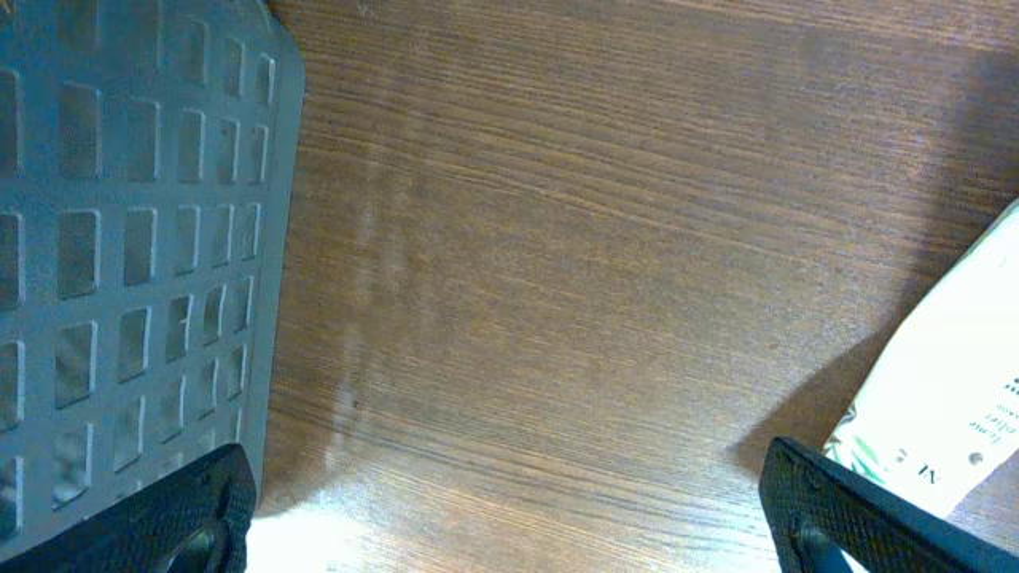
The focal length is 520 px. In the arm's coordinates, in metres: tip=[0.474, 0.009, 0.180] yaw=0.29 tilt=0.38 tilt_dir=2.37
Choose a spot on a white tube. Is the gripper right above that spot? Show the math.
White tube: pixel (925, 436)
Spot straight below the gripper: (576, 306)
Offset right in the picture ≈ 0.173 m
Offset up in the picture ≈ -0.058 m
Picture right, in the arm's axes = (cos(yaw), sin(yaw)) = (cos(0.29), sin(0.29)) = (0.958, 0.286)
Picture up, in the arm's axes = (-sin(yaw), cos(yaw)) = (-0.286, 0.958)
Move = offset right × picture right + offset up × picture up = 0.173 × (0.958, 0.286) + (-0.058) × (-0.286, 0.958) = (0.182, -0.006) m
Goal = tip + move = (0.474, 0.009) + (0.182, -0.006) = (0.656, 0.003) m
Length of the move = √(0.182² + (-0.006)²) = 0.182 m
Lined up (within 0.02 m)? 0.182 ≥ 0.02, so no
